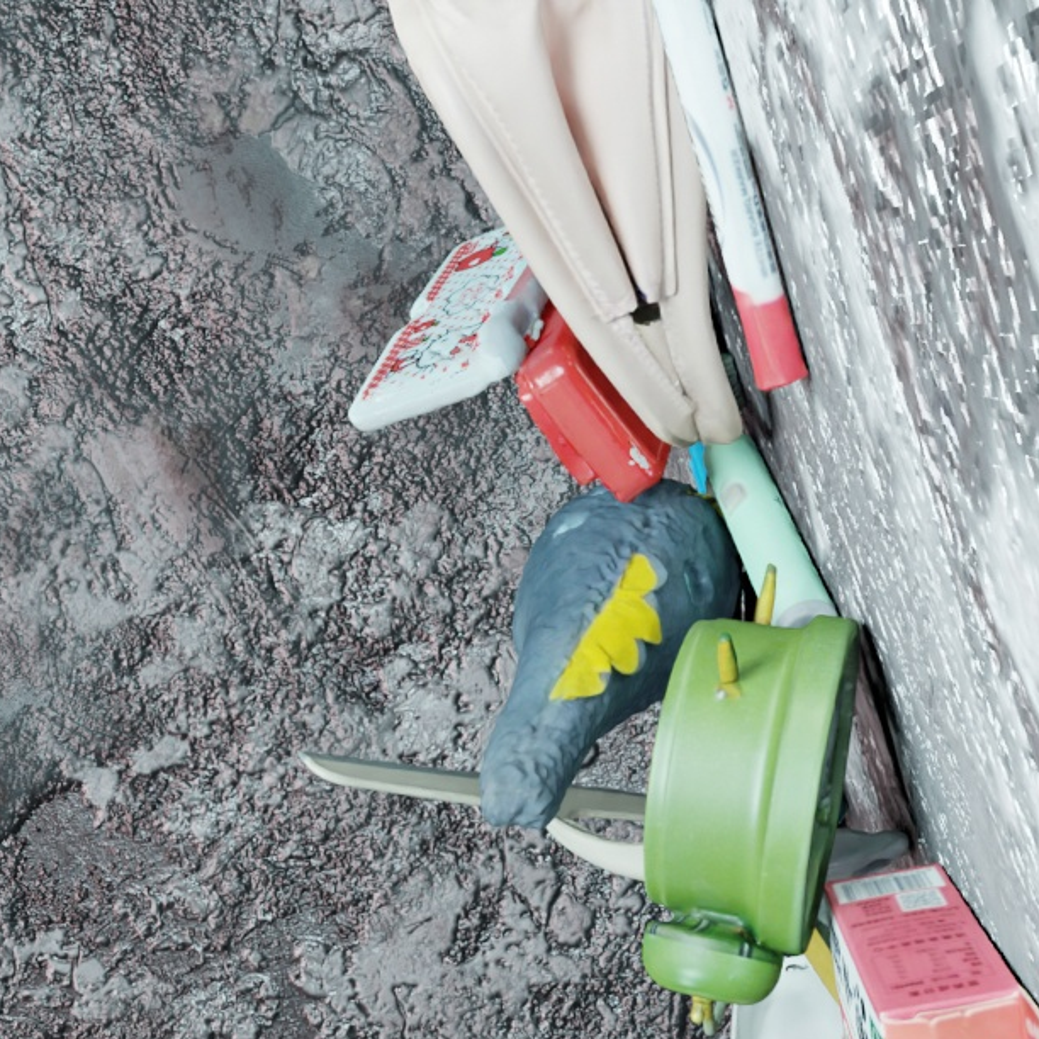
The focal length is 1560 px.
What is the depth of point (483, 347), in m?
0.656
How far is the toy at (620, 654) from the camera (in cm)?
71.0
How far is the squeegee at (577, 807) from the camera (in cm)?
68.5
